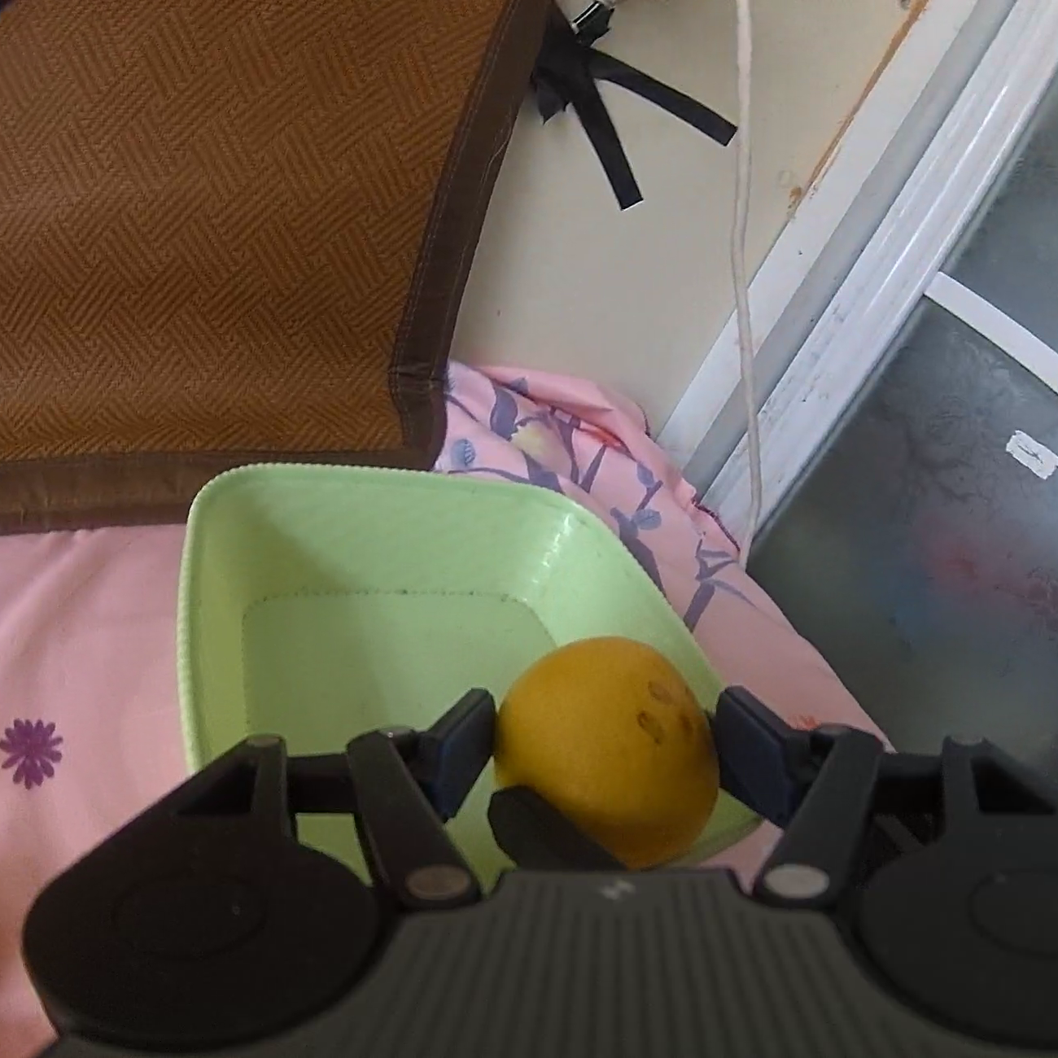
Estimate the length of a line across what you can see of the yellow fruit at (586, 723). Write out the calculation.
Physical size ≈ 5.6 cm
Edge pixels: (518, 680), (713, 803)
Apparent size = √((713 - 518)² + (803 - 680)²) = 231 px
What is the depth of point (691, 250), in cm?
41.8
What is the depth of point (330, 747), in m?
0.182
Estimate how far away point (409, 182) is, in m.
0.251
